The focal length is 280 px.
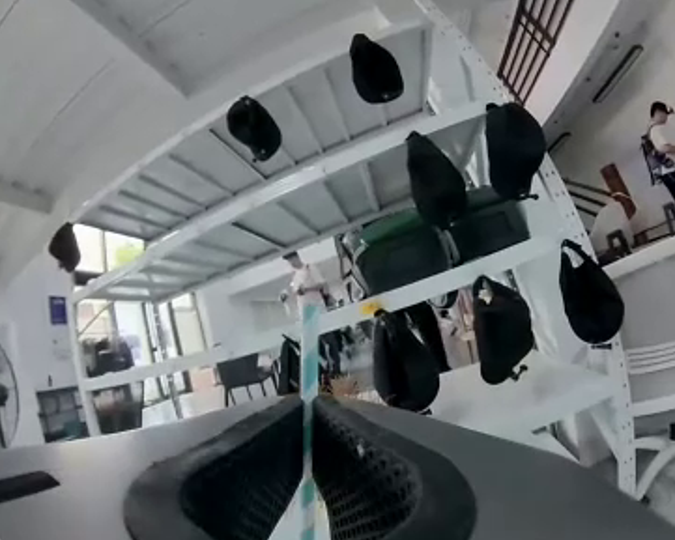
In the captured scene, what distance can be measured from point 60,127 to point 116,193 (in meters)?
1.327

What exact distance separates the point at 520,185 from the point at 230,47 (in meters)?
1.973

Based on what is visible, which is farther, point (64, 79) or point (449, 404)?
point (64, 79)

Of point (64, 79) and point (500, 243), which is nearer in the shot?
point (500, 243)

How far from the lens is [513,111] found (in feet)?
2.054

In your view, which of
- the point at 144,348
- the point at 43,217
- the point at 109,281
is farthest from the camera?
the point at 144,348

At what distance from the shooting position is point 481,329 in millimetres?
599

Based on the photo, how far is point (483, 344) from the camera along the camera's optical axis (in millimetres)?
597

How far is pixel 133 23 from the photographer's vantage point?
105.9 centimetres

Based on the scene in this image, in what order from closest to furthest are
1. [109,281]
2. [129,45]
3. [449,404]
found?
[449,404] < [109,281] < [129,45]

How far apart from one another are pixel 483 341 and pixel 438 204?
0.336m

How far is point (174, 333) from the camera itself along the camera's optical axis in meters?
5.459

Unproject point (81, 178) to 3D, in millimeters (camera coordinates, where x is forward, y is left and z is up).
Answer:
(1874, 2296, 825)

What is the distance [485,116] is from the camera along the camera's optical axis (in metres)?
0.735

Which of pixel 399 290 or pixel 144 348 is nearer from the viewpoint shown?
pixel 399 290

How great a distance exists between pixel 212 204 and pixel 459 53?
1.448 meters

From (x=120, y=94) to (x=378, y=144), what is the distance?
78.53 inches

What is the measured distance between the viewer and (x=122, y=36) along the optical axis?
1.019 metres

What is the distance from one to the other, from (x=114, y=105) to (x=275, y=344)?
2.171 meters

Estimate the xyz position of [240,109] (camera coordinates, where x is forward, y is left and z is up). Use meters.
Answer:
(0.801, 0.307, 0.525)

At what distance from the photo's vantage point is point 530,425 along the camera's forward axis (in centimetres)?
53.5

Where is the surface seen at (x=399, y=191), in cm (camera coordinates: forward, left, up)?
(122.7, -27.9, 34.8)

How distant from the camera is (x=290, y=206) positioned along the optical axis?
1017 mm
